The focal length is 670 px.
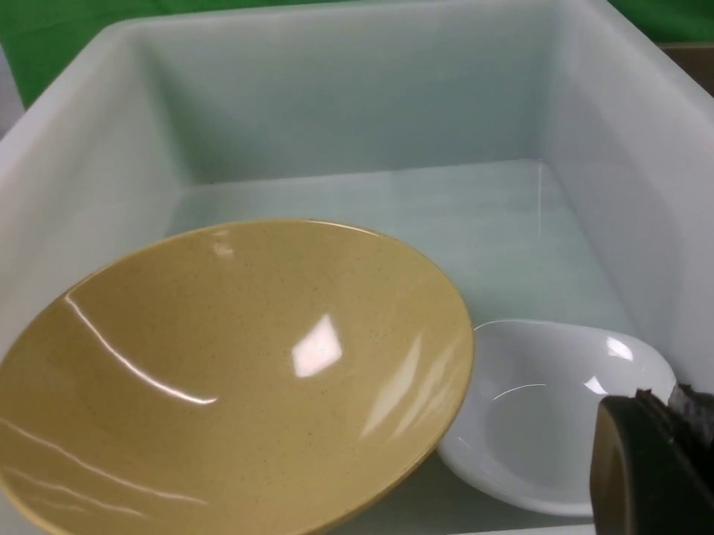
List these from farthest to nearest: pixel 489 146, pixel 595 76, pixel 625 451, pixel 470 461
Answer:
1. pixel 489 146
2. pixel 595 76
3. pixel 470 461
4. pixel 625 451

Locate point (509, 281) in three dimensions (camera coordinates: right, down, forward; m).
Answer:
(0.113, 0.010, 0.492)

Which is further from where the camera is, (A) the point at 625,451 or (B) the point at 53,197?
(B) the point at 53,197

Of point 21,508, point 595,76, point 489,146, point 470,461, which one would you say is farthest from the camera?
point 489,146

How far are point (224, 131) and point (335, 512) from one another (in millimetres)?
443

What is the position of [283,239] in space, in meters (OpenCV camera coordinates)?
(-0.045, -0.017, 0.421)

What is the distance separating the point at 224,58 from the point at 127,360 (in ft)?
1.011

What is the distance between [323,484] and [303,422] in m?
0.047

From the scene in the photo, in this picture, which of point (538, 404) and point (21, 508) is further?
point (538, 404)

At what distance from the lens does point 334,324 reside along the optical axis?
0.405m

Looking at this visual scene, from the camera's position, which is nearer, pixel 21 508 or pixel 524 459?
pixel 21 508

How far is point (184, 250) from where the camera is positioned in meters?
0.416

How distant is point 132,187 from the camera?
1.741 ft

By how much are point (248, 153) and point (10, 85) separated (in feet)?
1.721

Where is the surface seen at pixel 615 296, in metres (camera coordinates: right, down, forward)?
(0.183, 0.020, 0.466)

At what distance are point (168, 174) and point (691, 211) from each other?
1.426ft

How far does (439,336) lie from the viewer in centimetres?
33.5

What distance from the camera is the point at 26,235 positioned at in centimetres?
37.8

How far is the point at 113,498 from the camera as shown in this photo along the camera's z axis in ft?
1.013

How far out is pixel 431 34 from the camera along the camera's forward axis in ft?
1.876

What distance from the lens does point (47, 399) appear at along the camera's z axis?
0.334 metres

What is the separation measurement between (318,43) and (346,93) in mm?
49

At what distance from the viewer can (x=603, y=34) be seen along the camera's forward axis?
0.492 meters
